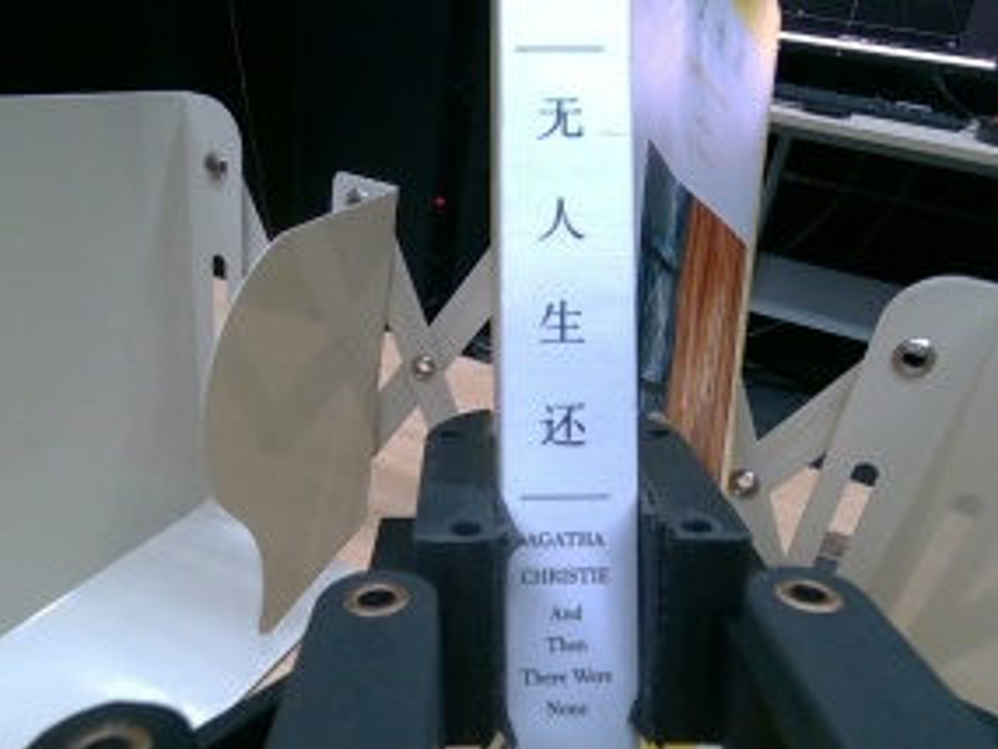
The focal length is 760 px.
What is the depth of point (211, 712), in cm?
24.4
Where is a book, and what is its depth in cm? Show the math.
Location: (562, 351)
Edge pixels: (495, 420), (635, 420)
Span in the image = 635 − 495 = 140 px
True span ≈ 1.5 cm
Distance from the camera = focal length × true span / span in the image = 760 × 1.5 / 140 = 8.1 cm
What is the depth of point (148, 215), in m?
0.26
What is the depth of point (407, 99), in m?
1.52
